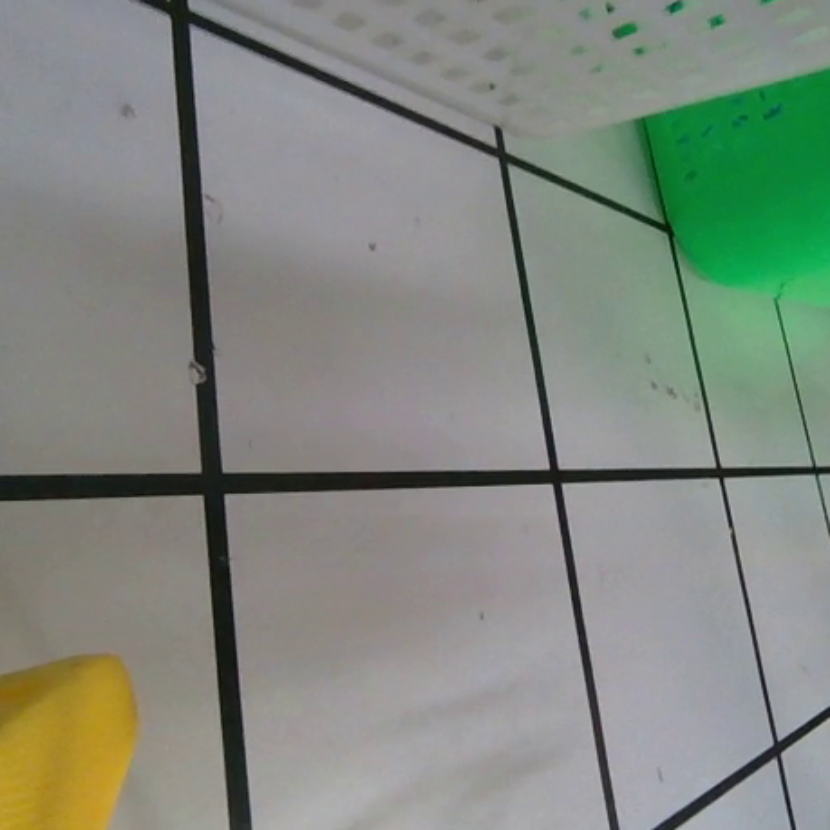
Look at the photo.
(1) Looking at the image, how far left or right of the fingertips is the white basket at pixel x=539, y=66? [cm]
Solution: Right: 1.4 cm.
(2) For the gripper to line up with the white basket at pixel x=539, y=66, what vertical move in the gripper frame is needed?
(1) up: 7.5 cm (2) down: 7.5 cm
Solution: 1
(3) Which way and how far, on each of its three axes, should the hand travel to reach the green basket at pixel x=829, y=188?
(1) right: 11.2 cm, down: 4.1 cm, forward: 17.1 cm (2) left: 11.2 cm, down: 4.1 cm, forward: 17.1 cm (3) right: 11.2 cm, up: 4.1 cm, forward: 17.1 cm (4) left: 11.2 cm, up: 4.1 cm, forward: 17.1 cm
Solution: 3
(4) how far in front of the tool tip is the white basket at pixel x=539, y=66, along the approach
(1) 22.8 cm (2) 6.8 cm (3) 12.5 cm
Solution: 3
